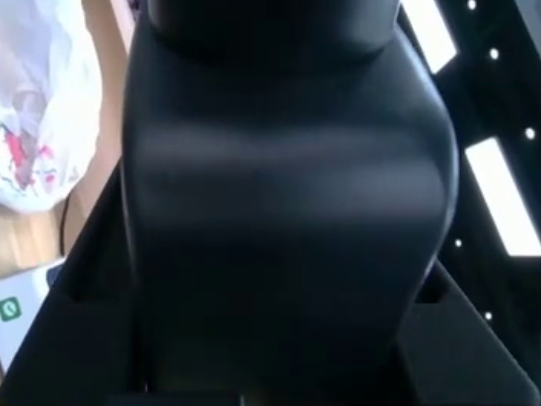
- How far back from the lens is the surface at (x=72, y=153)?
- approximately 61.0 cm
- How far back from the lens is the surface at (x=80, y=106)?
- approximately 63.1 cm
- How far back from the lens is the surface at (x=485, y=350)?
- approximately 8.1 cm
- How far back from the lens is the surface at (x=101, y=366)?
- approximately 7.0 cm
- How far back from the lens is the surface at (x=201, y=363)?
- approximately 7.5 cm
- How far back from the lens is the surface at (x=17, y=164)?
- approximately 56.2 cm
